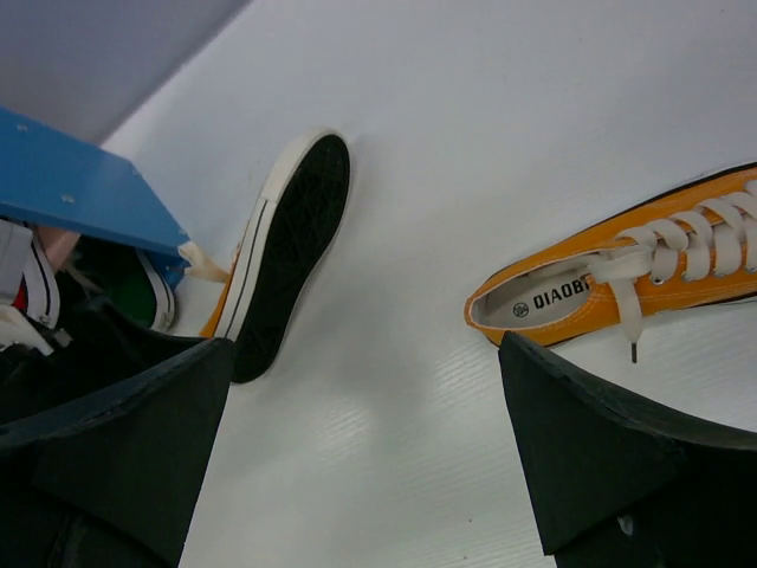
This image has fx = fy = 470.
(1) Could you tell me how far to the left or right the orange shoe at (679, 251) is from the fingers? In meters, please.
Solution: 0.18 m to the right, roughly.
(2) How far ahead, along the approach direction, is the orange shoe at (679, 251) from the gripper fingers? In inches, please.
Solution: 4 in in the pointing direction.
